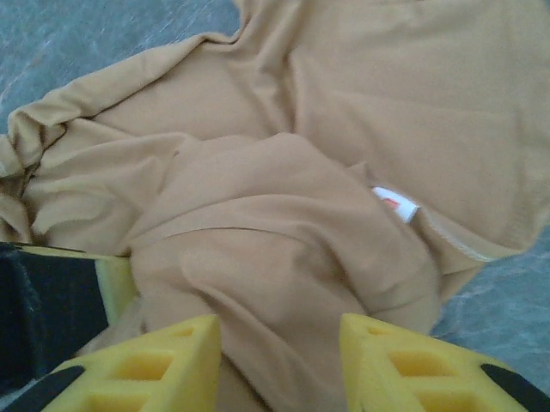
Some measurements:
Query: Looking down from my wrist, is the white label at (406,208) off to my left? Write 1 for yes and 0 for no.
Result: 0
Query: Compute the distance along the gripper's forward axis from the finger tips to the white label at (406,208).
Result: 8.9 cm
